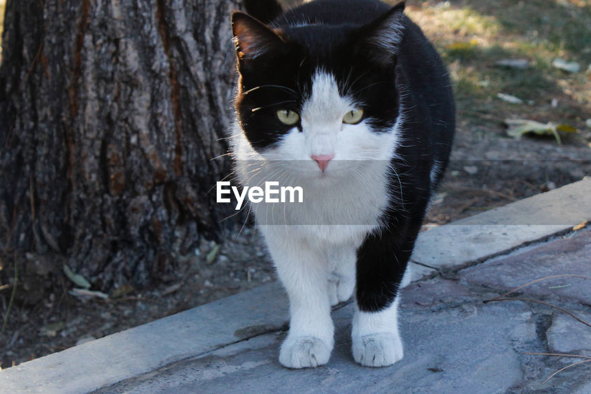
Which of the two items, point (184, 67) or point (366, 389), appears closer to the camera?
point (366, 389)

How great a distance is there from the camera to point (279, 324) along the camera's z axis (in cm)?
239

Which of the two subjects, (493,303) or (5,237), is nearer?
(493,303)

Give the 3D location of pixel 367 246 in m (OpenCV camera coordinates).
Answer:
(0.20, 0.14, 2.16)

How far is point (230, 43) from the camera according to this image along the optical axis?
284 centimetres

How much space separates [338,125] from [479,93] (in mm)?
2252

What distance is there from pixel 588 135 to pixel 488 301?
1.60 meters

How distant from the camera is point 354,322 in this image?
2.20 m

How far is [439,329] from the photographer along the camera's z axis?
89.5 inches

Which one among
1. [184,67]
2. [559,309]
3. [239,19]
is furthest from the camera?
[184,67]

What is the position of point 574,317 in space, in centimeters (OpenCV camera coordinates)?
(83, 36, 226)

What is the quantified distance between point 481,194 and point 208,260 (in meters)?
1.21

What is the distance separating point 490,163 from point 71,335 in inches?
75.9

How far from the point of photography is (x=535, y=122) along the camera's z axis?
3.65 metres

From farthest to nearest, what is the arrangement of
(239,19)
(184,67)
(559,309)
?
1. (184,67)
2. (559,309)
3. (239,19)

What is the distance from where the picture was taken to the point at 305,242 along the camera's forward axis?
2.18 meters

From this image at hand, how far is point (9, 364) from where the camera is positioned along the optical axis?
2.67 metres

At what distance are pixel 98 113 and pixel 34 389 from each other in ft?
3.31

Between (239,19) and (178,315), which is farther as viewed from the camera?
(178,315)

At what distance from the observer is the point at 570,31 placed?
4.57 metres

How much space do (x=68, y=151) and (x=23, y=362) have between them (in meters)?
0.76

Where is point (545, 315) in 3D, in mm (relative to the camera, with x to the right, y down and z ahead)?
(746, 355, 2282)

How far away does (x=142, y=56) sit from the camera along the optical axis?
8.79ft
